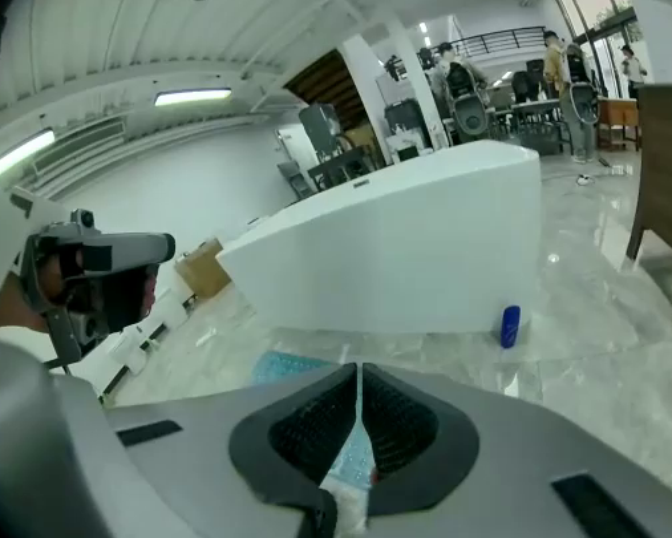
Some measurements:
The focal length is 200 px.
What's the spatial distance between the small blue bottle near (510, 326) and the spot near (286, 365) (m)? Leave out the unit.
0.94

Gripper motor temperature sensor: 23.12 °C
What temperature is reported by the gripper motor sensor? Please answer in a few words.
23.12 °C

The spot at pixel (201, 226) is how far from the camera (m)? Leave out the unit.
3.28

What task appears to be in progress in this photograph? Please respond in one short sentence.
A gripper appears to be handling a light blue, translucent item near a large white bathtub-like object.

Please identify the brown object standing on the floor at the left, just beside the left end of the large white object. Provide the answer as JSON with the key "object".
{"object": "cardboard box"}

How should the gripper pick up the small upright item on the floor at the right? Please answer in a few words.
Grasp its sides gently, keeping it upright.

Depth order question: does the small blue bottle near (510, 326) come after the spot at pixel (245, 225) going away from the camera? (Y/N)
N.

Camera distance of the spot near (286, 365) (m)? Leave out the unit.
0.92

